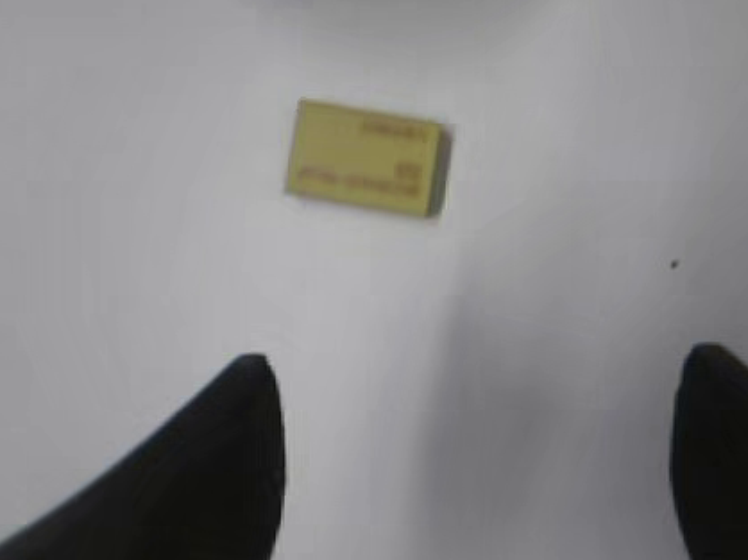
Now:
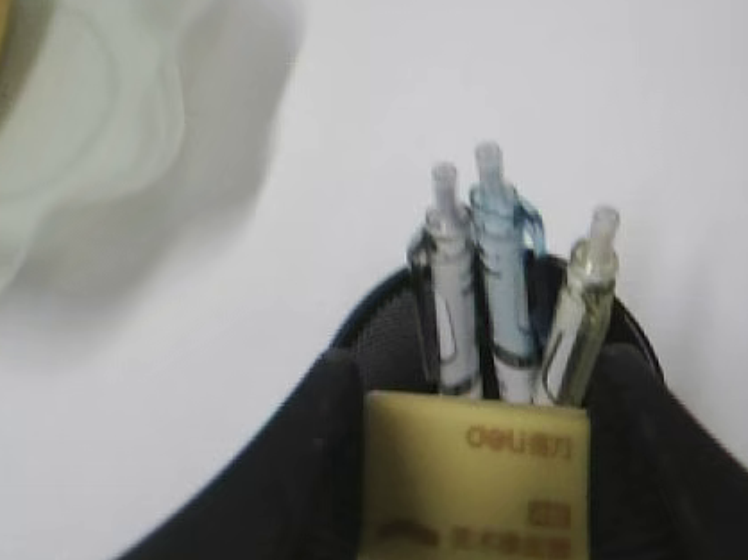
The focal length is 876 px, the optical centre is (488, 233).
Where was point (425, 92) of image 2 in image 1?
out of view
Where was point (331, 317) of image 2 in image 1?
out of view
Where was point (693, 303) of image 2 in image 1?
out of view
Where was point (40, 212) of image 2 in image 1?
out of view
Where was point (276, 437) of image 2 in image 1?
on the gripper
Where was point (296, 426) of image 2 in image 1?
on the gripper
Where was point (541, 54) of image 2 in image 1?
out of view
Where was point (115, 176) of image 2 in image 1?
out of view
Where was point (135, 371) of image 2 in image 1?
out of view
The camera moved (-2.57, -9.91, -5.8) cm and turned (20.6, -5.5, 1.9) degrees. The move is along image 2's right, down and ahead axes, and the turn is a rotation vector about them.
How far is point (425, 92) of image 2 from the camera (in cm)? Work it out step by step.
Match in image 1: out of view, so can't triangulate
Estimated depth: about 34.2 cm
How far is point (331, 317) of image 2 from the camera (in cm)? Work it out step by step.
Match in image 1: out of view, so can't triangulate
Estimated depth: about 31.0 cm
